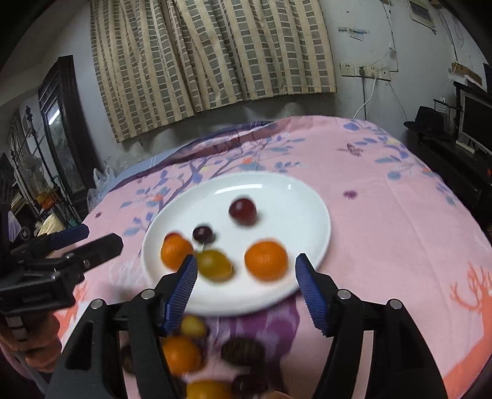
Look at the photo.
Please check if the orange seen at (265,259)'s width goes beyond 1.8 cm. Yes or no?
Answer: yes
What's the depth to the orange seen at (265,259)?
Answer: 17.7 cm.
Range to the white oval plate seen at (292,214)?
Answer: Roughly 26.6 cm from the viewpoint.
